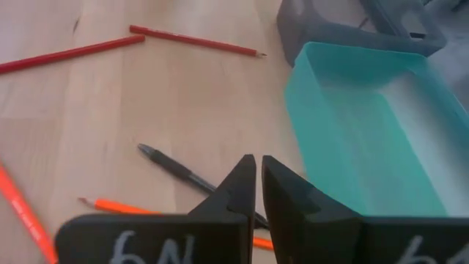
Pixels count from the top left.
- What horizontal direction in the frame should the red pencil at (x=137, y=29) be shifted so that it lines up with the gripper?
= right
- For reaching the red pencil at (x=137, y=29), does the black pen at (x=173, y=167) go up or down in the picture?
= up
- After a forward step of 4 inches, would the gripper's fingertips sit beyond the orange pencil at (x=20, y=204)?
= Yes
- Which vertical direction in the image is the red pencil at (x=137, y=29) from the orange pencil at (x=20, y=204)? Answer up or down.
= up
